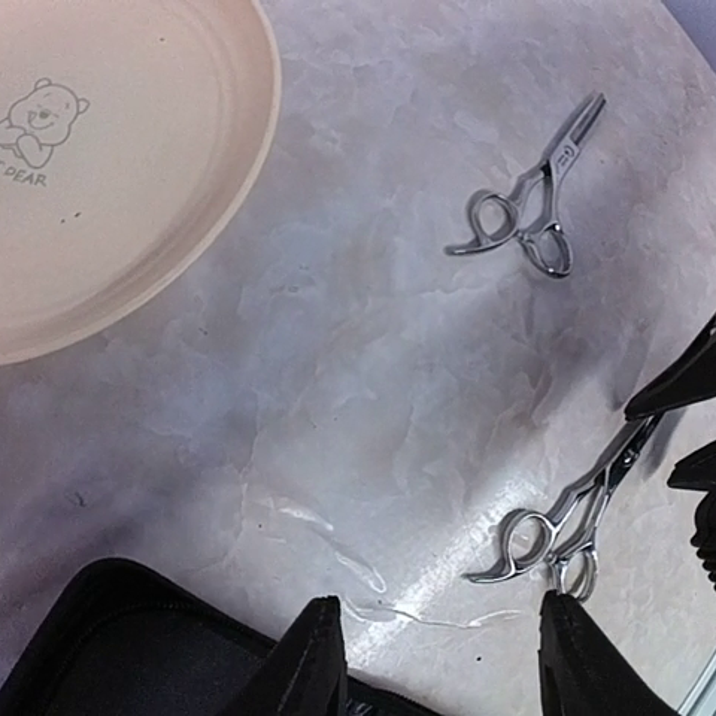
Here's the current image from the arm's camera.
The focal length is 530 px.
**Question:** Is more or less of the scissors at pixel (561, 152) found on the photo's right half than on its left half?
(a) less
(b) more
**Answer:** b

**Question:** To move the scissors at pixel (561, 152) away from the middle of the image, do I slide it right or left?
(a) left
(b) right
**Answer:** b

